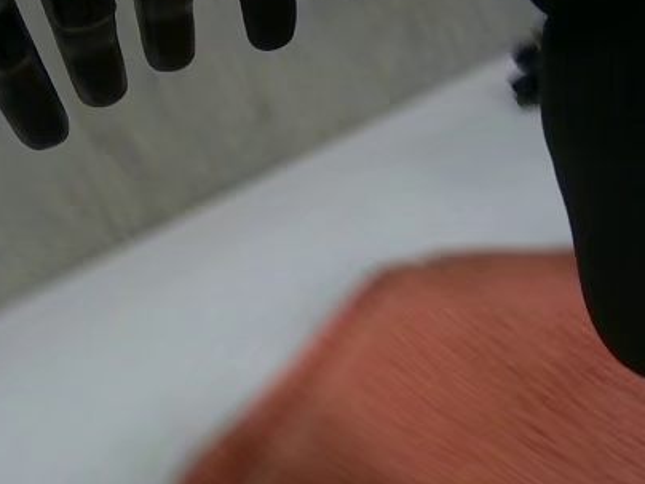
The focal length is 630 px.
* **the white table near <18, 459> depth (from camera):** 33 centimetres.
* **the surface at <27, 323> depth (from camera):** 54 centimetres.
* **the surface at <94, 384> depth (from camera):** 39 centimetres.
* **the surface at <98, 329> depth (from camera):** 47 centimetres.
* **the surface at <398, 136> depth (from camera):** 72 centimetres.
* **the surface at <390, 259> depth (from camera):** 42 centimetres.
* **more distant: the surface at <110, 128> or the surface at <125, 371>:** The surface at <110, 128>.
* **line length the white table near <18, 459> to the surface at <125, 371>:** 8 centimetres.
